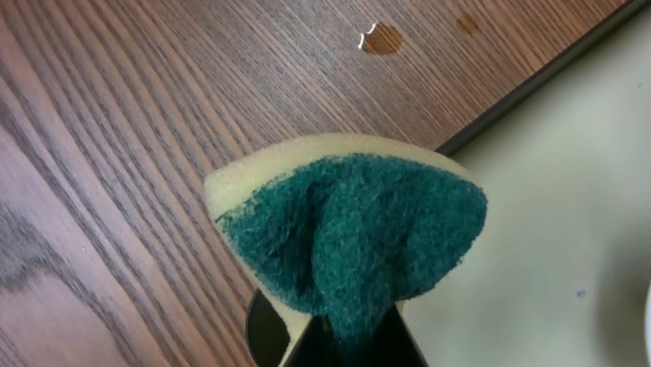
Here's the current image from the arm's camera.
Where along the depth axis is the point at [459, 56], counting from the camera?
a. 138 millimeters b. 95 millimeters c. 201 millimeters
c.
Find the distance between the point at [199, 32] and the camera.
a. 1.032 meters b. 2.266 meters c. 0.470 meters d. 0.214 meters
d.
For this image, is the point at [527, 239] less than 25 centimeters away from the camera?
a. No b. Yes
b.
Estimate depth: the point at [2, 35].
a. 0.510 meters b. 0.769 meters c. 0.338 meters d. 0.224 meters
d.
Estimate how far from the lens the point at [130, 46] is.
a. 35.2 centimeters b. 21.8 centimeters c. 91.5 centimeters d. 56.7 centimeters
b.
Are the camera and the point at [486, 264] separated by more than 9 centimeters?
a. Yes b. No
a.
